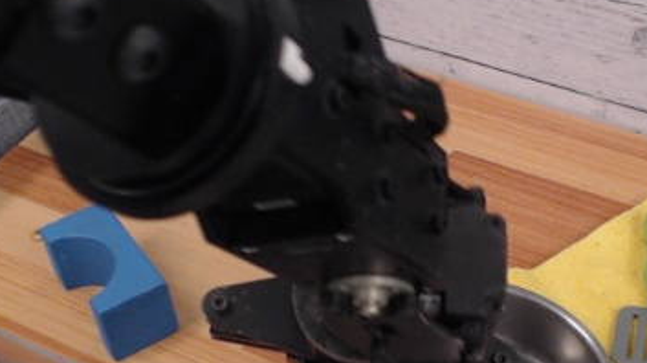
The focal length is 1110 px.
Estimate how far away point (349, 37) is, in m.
0.220
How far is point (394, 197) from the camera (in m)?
0.223
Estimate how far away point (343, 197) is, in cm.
20.8
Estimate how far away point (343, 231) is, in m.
0.216
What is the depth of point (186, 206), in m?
0.179
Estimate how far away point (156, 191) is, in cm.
18.4
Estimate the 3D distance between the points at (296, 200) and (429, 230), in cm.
3.4
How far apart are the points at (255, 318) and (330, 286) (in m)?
0.118
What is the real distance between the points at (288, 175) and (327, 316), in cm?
11.6
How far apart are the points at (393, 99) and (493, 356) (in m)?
0.148
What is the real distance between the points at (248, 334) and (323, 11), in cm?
16.8
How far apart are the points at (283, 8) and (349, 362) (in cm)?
14.8
